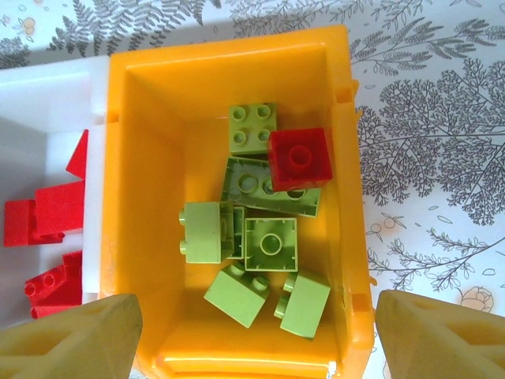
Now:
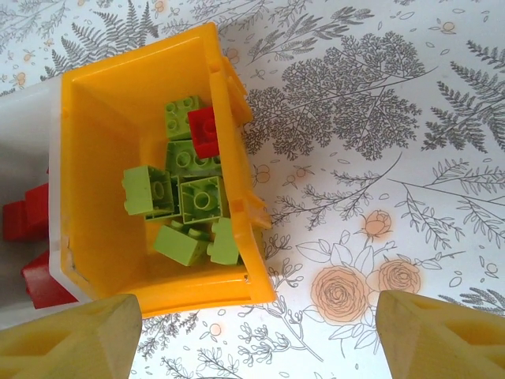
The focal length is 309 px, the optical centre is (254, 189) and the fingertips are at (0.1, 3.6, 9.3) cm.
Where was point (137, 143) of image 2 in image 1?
[184, 148]
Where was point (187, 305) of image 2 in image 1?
[243, 377]
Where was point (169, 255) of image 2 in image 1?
[225, 310]
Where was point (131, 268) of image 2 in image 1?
[170, 312]
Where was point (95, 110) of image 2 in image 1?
[148, 111]
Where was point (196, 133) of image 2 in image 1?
[279, 162]
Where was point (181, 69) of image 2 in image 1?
[275, 75]
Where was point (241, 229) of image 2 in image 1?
[363, 332]
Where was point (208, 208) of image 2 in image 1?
[278, 256]
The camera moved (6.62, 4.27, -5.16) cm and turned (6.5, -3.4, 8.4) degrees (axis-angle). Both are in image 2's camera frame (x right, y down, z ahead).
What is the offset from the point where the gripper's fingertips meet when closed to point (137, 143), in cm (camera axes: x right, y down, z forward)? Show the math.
Same point in image 1: (184, 148)
Lens distortion: small
Corrected for the turn = (184, 148) rotated by (-6.5, 3.4, -8.4) degrees = (201, 193)
Parallax in x = 201 - 137 = 64 px
Pixels from centre = 201 - 254 = -53 px
Depth = (focal length * move right - pixels from centre * move ahead) / parallax = (309 * 6.62 - (-53) * (-5.16)) / 64 = (2045.58 - 273.48) / 64 = 1772.1 / 64 = 27.7 cm
Right of the camera = (x - centre x) * depth / focal length = (137 - 254) * 27.7 / 309 = -10.5 cm
Down from the camera = (y - centre y) * depth / focal length = (143 - 189) * 27.7 / 309 = -4.1 cm
Offset = (right, down, depth) - fingertips = (-10.5, -4.1, 27.7) - (0.1, 3.6, 9.3) = (-10.6, -7.7, 18.4) cm
Would the fingertips close on that exact spot? no
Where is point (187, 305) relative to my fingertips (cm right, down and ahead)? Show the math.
Same point in image 1: (243, 377)
Lens distortion: small
Corrected for the turn = (243, 377) rotated by (-6.5, 3.4, -8.4) degrees = (294, 427)
Parallax in y = 427 - 305 = 122 px
Pixels from centre = 427 - 189 = 238 px
Depth = (focal length * move down - pixels from centre * move ahead) / parallax = (309 * 4.27 - 238 * (-5.16)) / 122 = (1319.43 - (-1228.08)) / 122 = 2547.51 / 122 = 20.9 cm
Right of the camera = (x - centre x) * depth / focal length = (187 - 254) * 20.9 / 309 = -4.5 cm
Down from the camera = (y - centre y) * depth / focal length = (305 - 189) * 20.9 / 309 = 7.8 cm
Offset = (right, down, depth) - fingertips = (-4.5, 7.8, 20.9) - (0.1, 3.6, 9.3) = (-4.6, 4.2, 11.6) cm
Would the fingertips close on that exact spot? no
